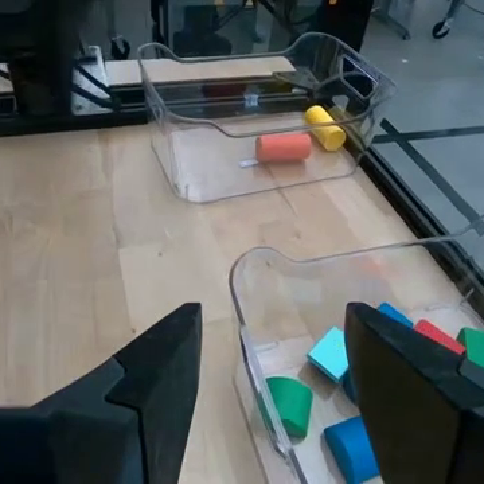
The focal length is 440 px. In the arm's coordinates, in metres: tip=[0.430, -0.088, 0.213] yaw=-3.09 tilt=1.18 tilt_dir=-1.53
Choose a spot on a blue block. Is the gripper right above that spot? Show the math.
Blue block: at (347, 441)
Spot straight below the gripper: below the image
Offset right in the image ≈ 0.070 m
Offset up in the image ≈ 0.052 m
Image right, in the arm's axes = (cos(yaw), sin(yaw)) = (cos(-3.09), sin(-3.09)) = (-0.999, -0.052)
Image up, in the arm's axes = (-sin(yaw), cos(yaw)) = (0.052, -0.999)
Move = offset right × image right + offset up × image up = 0.070 × (-0.999, -0.052) + 0.052 × (0.052, -0.999) = (-0.067, -0.056) m
Target = tip + move = (0.430, -0.088) + (-0.067, -0.056) = (0.363, -0.144) m
Length of the move = √((-0.067)² + (-0.056)²) = 0.087 m
Lined up (within 0.02 m)? 0.087 ≥ 0.02, so no
